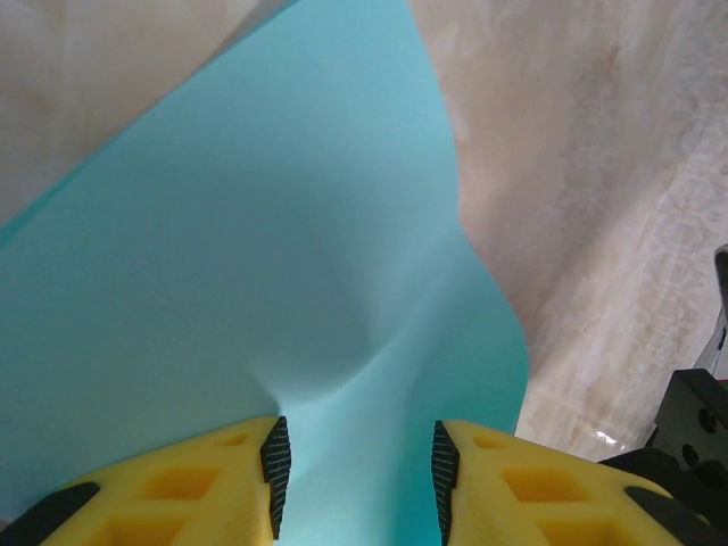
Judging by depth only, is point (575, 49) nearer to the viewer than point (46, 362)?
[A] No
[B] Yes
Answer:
A
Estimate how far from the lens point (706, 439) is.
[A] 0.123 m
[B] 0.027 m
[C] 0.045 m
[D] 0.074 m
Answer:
A
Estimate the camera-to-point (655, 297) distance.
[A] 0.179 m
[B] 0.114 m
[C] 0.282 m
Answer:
C
